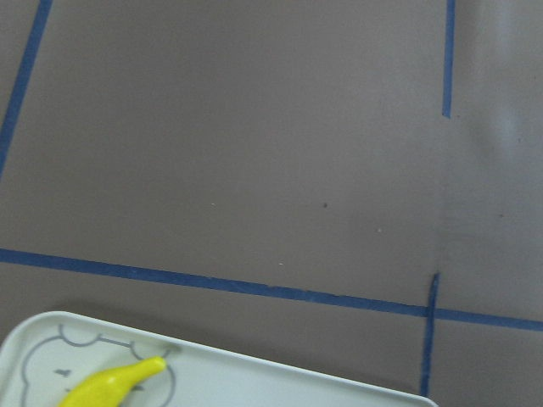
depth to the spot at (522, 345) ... 40.8 centimeters
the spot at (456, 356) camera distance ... 38.6 centimeters
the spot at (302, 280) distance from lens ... 35.9 centimeters
